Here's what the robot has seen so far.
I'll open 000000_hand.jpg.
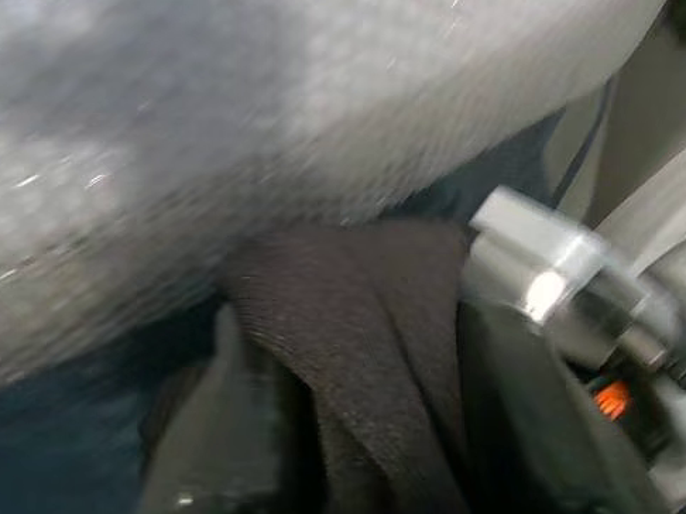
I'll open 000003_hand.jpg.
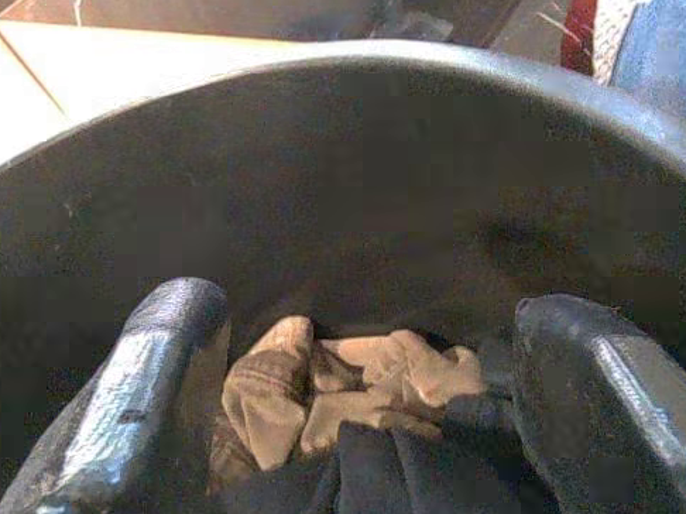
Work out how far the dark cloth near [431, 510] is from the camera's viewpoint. approximately 16.7 cm
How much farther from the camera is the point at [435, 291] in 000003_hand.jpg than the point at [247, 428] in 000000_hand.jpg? 17.5 cm
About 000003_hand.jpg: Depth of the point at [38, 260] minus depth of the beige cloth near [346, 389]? approximately -4.3 cm
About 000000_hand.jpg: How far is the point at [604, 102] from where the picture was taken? approximately 38.9 cm
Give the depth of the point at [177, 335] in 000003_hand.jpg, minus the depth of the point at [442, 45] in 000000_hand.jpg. -11.7 cm
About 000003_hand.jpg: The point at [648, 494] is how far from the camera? approximately 6.4 cm
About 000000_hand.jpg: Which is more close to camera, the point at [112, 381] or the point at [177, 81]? the point at [177, 81]
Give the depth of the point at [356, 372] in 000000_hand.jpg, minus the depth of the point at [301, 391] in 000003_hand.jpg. -20.0 cm
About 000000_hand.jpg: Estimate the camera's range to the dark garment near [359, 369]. approximately 6.8 cm
